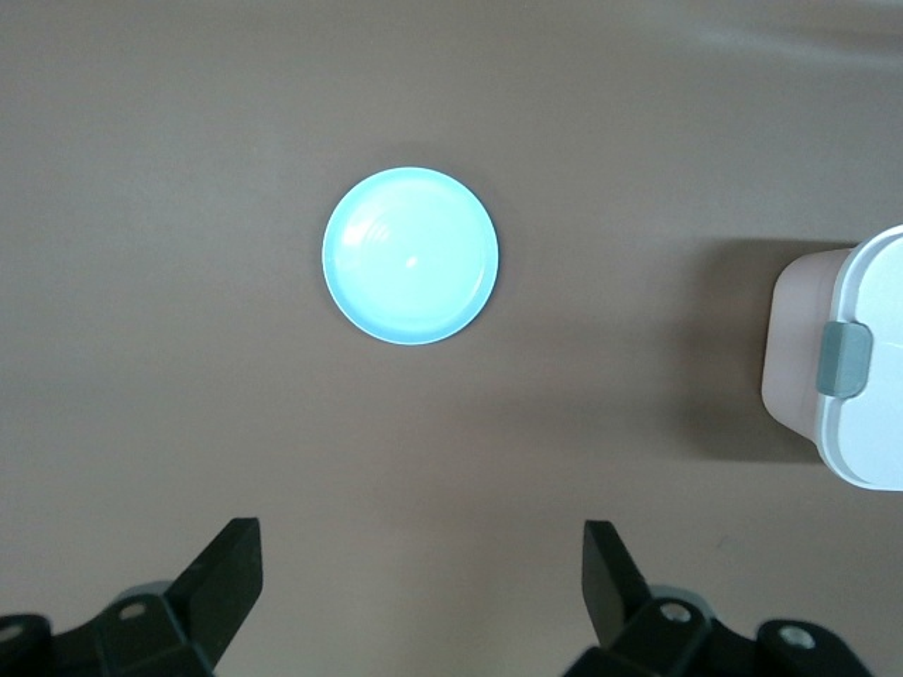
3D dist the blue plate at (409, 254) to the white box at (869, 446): 0.471 metres
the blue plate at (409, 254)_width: 0.189 metres
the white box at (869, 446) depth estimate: 0.482 metres
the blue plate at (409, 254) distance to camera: 0.592 metres
